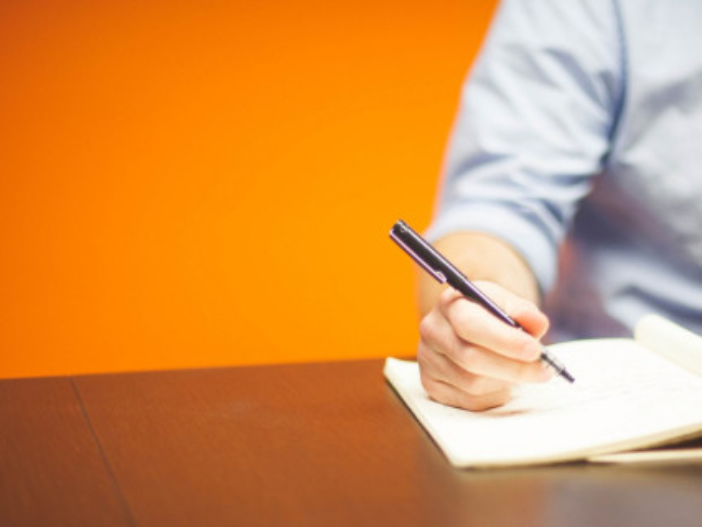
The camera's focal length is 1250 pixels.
[request] Could you figure out which of the shirt cuff and the pen at column 458, row 282 is farther away?
[reply] The shirt cuff.
[request] Roughly how long would you say the pen at column 458, row 282 is?
[reply] 12.8 cm or so.
[request] How far is it from the shirt cuff at column 505, row 233 over to the open notebook at column 622, row 405?
[reply] Best guess: 29.0 cm.
